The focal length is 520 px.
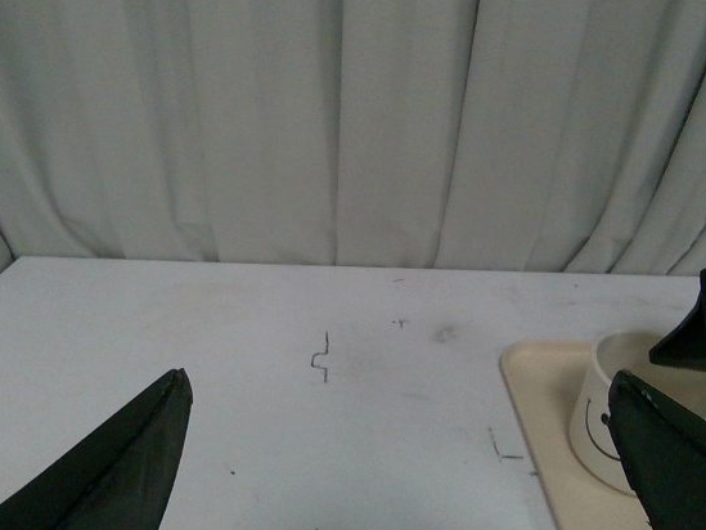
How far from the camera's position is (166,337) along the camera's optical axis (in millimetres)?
498

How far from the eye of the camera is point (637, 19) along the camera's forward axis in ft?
1.479

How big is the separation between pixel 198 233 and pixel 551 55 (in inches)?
16.04

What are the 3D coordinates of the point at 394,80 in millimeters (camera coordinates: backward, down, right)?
(-470, -169, 37)

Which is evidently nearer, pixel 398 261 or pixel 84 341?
pixel 84 341

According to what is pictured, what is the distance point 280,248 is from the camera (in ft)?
1.955

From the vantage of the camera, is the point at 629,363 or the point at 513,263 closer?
the point at 629,363

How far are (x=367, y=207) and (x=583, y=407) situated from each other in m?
0.291

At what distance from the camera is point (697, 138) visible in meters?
0.501

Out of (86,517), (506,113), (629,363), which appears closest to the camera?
(86,517)

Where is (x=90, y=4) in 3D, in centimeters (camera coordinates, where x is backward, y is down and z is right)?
(-43.7, -22.6, -22.7)

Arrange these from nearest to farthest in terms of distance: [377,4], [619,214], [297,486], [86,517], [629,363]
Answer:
[86,517], [297,486], [629,363], [377,4], [619,214]

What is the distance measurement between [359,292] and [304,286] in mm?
63

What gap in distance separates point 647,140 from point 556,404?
0.278 meters

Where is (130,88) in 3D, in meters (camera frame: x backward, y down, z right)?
(-0.479, -0.167, -0.210)

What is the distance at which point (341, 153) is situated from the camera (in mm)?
513

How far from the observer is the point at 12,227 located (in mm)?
583

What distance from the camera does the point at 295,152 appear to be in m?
0.515

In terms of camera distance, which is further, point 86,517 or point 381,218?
point 381,218

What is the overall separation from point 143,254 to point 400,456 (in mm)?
396

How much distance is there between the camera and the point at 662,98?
48.4cm

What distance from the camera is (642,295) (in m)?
0.582

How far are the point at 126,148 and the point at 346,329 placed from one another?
0.289m
